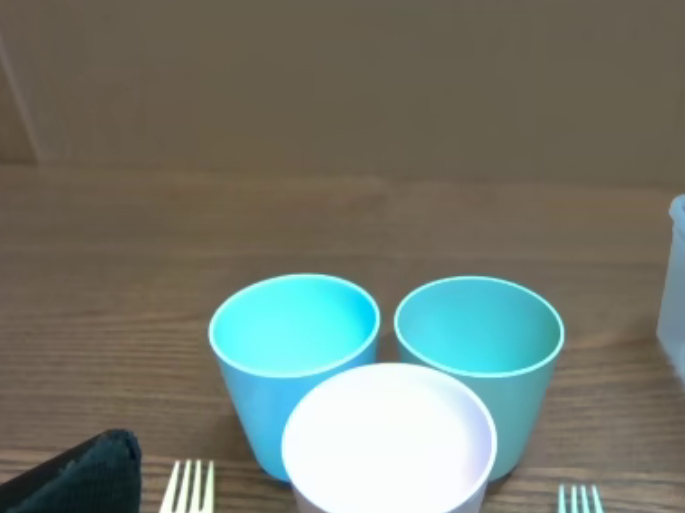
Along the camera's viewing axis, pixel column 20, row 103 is 641 millimeters out.
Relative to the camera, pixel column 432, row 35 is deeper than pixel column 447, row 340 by 229 millimeters.
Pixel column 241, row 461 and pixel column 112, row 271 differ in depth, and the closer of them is pixel column 241, row 461.
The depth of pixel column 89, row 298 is 454 millimeters.
